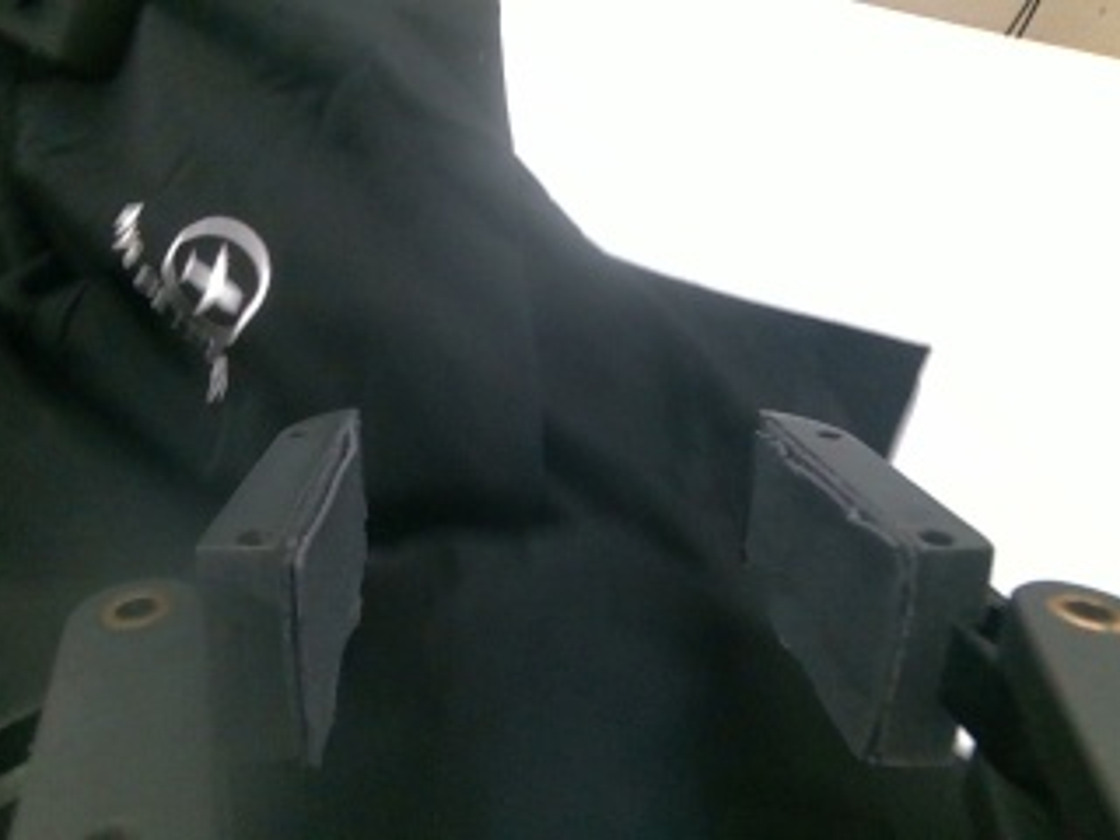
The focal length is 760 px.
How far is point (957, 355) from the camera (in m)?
0.196
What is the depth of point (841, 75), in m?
0.298
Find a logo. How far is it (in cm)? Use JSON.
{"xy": [204, 288], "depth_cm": 16.3}
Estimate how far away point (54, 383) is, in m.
0.176
